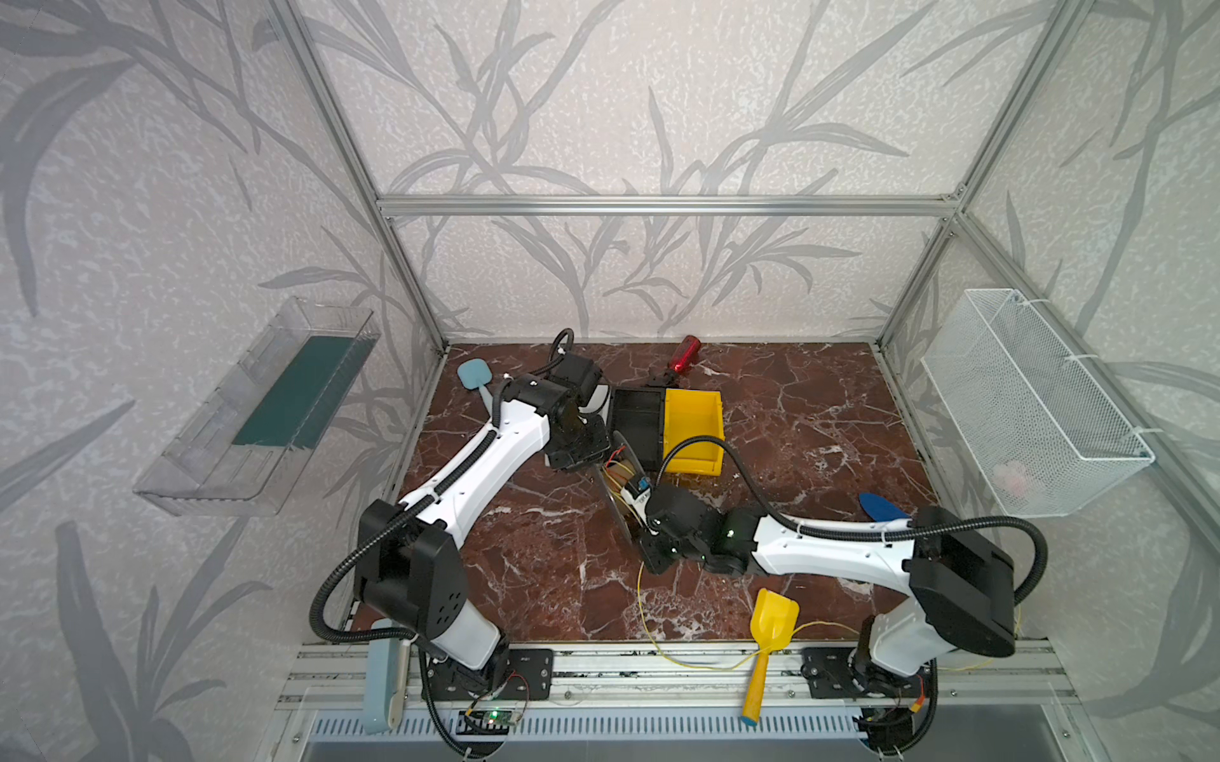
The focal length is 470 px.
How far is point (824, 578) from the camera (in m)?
0.857
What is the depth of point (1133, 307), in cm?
65.5
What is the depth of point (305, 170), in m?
0.796
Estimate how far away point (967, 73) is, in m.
0.804
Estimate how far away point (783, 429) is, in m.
1.068
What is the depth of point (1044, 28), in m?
0.753
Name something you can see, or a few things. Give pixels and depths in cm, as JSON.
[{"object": "yellow plastic scoop", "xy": [774, 614], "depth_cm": 80.4}, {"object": "red handled screwdriver", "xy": [688, 350], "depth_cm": 116.8}, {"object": "pink item in basket", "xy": [1012, 475], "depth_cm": 74.4}, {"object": "white wire basket", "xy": [1048, 428], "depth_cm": 63.5}]
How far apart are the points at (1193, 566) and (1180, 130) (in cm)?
55.3
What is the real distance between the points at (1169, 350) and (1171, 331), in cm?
2.4
